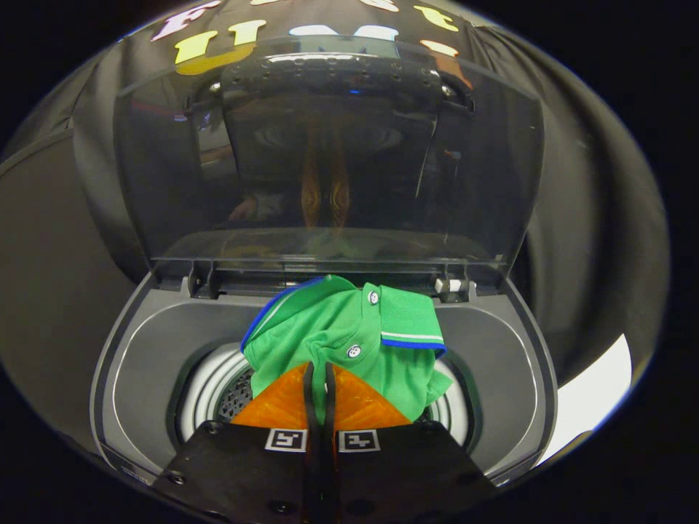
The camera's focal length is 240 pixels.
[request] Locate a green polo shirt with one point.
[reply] (356, 335)
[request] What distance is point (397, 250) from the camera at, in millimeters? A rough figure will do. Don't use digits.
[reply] One hundred seventy-nine millimetres.
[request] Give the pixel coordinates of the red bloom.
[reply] No red bloom in view.
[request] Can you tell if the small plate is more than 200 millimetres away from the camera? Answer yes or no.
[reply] Small plate not visible.
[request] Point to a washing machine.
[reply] (144, 378)
